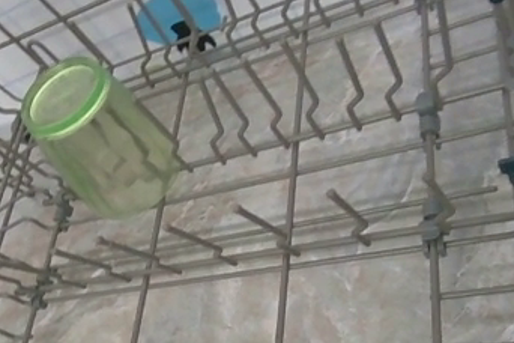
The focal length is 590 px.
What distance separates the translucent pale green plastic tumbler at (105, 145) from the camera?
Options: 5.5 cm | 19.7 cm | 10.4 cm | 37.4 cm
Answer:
37.4 cm
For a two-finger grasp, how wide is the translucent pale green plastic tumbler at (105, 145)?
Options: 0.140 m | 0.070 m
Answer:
0.070 m
